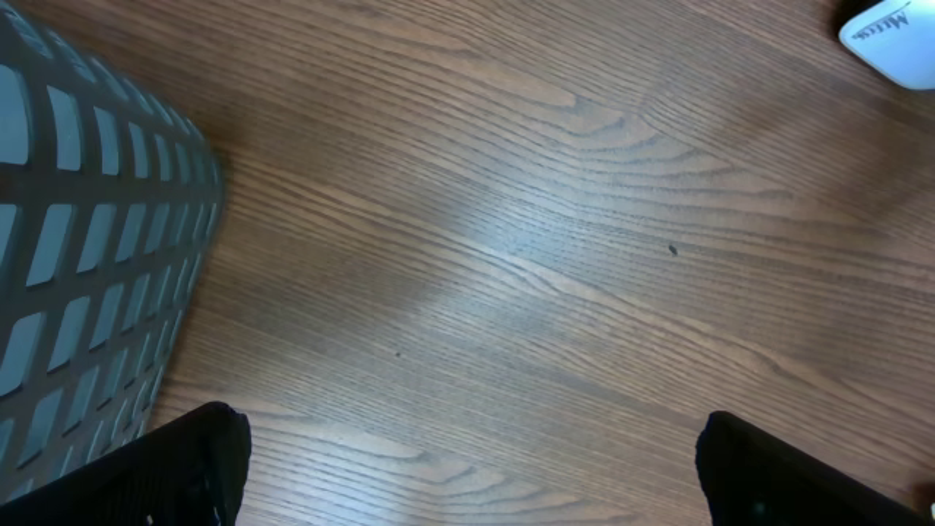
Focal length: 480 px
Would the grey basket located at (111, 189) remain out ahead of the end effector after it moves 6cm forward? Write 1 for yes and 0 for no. 1
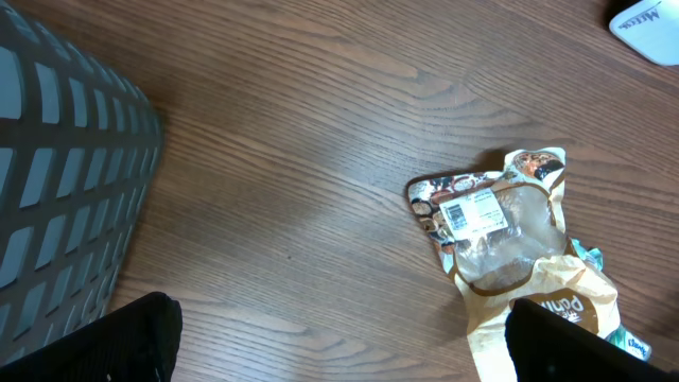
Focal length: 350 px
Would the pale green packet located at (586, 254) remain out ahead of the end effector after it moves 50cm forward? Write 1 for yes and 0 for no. 0
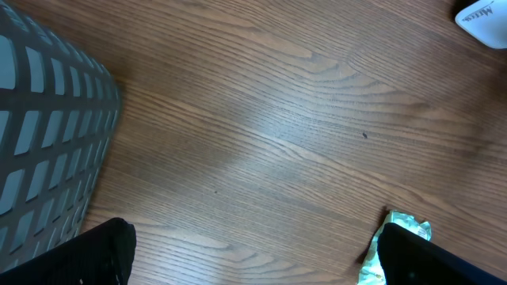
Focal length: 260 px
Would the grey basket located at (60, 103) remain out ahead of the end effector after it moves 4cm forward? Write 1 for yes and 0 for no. 1
